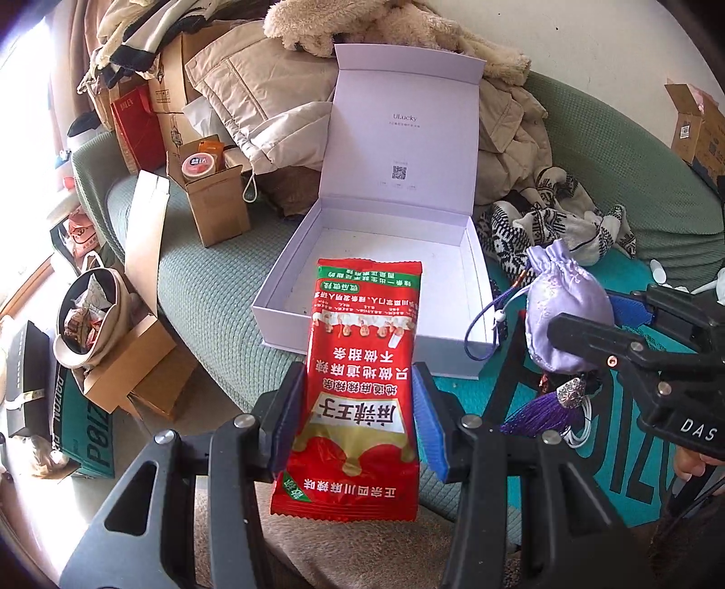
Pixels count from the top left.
**Work out how far pixel (507, 86) is from the camera's viewpoint. Answer in millimeters.**
approx. 452 mm

**Work out how far the brown carton at pixel (213, 200) is from the camera's viewpoint. Answer in millimeters.**
approx. 352 mm

**Work out how far pixel (563, 160) is from the camera's viewpoint. Answer in millimeters.**
approx. 519 mm

**Work out how far the lavender box at pixel (404, 143) is from the camera's viewpoint. Answer in millimeters.**
approx. 364 mm

**Work out how far pixel (535, 283) is from the camera's viewpoint. Answer in millimeters.**
approx. 129 mm

